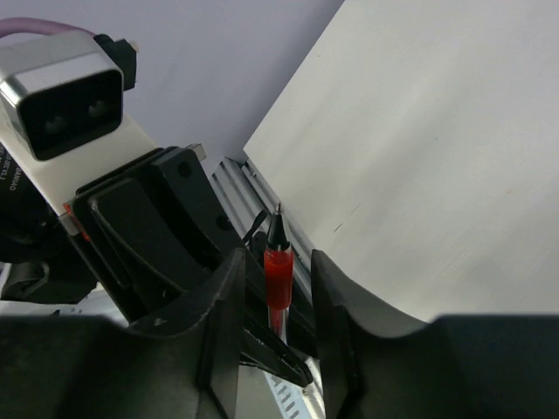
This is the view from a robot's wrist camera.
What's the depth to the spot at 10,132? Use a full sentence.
The distance between the lens and the spot at 10,132 is 0.145 metres.

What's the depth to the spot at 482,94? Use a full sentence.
The distance between the lens and the spot at 482,94 is 0.358 metres.

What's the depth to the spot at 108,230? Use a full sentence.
The distance between the lens and the spot at 108,230 is 0.144 metres.

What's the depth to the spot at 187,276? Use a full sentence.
The distance between the lens and the spot at 187,276 is 0.157 metres.

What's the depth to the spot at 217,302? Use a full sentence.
The distance between the lens and the spot at 217,302 is 0.088 metres.

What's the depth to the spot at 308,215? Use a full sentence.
The distance between the lens and the spot at 308,215 is 0.490 metres.

